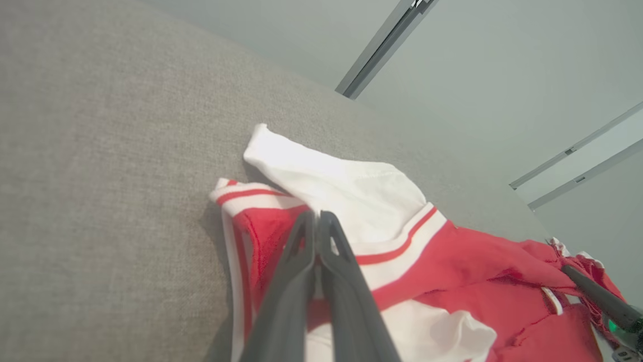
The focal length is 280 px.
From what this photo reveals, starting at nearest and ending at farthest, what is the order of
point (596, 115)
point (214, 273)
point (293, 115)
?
point (214, 273)
point (293, 115)
point (596, 115)

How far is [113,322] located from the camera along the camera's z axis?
0.279 ft

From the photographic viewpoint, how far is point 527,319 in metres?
0.23

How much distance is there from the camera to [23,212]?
0.292ft

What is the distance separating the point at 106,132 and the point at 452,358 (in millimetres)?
208

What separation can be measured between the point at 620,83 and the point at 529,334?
1114 mm

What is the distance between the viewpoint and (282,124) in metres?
0.21

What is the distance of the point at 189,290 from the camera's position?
104 millimetres

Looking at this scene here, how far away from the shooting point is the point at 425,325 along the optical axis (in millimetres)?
151

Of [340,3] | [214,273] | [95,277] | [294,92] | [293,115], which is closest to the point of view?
[95,277]

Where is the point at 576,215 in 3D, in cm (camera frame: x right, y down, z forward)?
(96.8, 13.0, 99.5)

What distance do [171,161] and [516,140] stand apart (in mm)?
1152

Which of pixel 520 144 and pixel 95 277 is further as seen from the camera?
pixel 520 144

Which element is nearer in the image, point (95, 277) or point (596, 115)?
point (95, 277)

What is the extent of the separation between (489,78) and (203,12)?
27.58 inches

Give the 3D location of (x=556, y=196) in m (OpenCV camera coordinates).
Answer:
(0.943, 0.062, 1.064)

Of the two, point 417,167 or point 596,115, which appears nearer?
point 417,167

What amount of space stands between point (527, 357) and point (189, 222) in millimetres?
242

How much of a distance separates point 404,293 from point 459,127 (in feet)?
2.77

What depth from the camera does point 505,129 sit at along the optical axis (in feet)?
3.01

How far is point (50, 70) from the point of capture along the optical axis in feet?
0.42

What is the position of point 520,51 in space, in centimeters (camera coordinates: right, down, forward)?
(50.4, -32.8, 69.4)

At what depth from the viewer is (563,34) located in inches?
26.63
